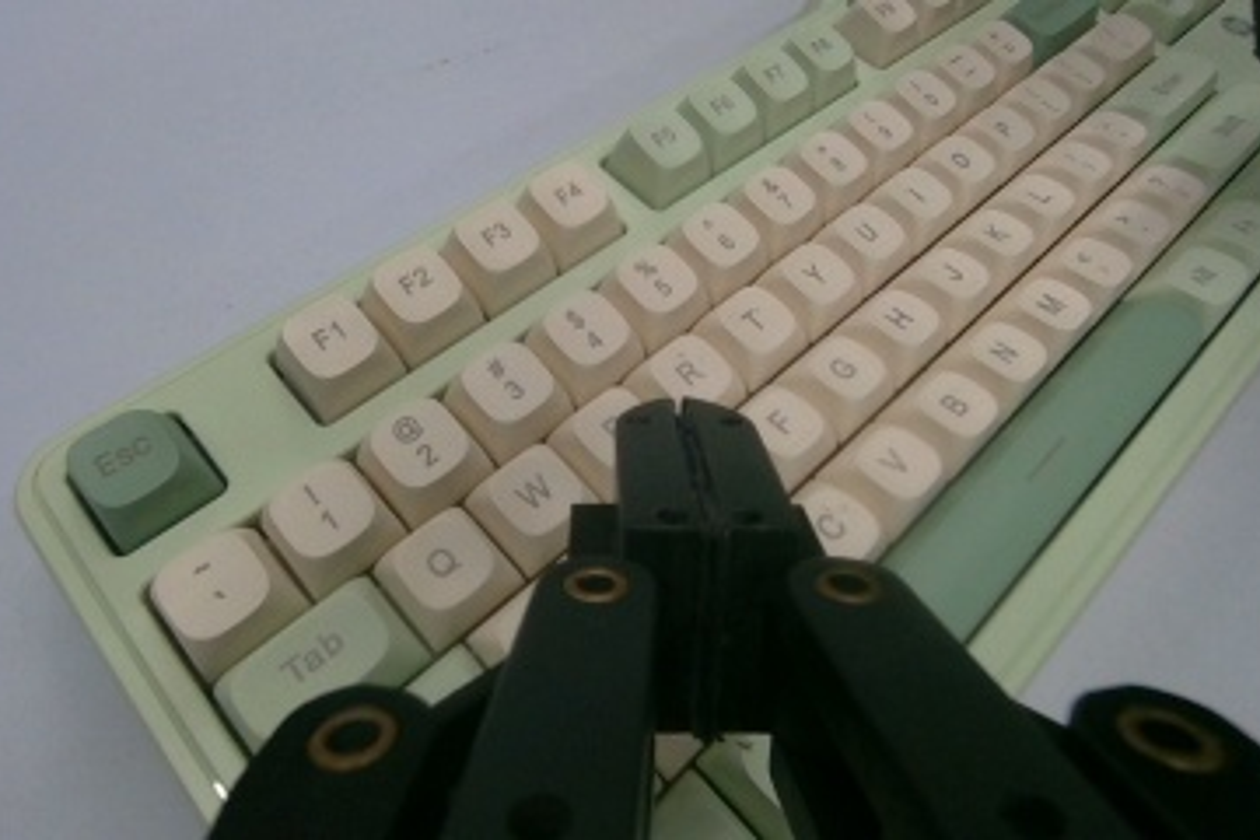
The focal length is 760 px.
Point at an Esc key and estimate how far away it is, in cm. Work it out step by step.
Location: (134, 470)
Opposite edges: (108, 423), (174, 522)
Span in the image = √((174 − 108)² + (522 − 423)²) = 119 px
Real span ≈ 1.9 cm
Depth = focal length × real span / span in the image = 760 × 1.9 / 119 = 12.1 cm
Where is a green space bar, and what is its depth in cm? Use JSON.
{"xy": [1048, 460], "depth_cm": 13.8}
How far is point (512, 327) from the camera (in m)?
0.149
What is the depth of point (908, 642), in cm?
6.0
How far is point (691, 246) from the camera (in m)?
0.156
